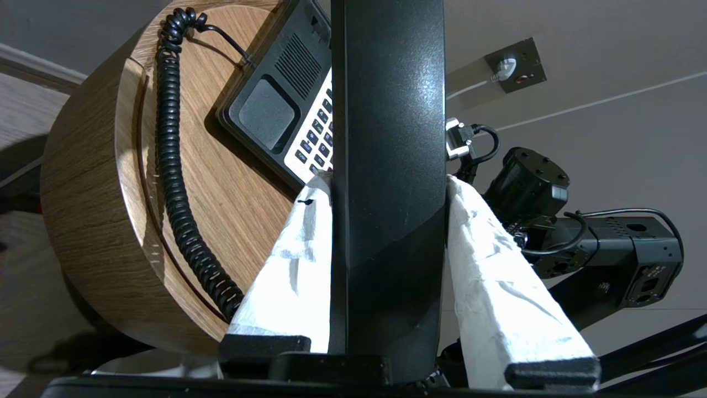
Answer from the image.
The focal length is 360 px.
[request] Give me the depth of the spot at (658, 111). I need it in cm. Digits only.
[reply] 82.5
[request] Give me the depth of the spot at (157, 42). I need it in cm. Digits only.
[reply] 29.0
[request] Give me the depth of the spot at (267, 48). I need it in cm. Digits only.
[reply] 34.8
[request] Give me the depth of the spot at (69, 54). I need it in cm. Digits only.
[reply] 77.2
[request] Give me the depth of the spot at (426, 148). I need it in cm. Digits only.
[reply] 12.3
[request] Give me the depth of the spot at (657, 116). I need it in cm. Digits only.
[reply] 82.3
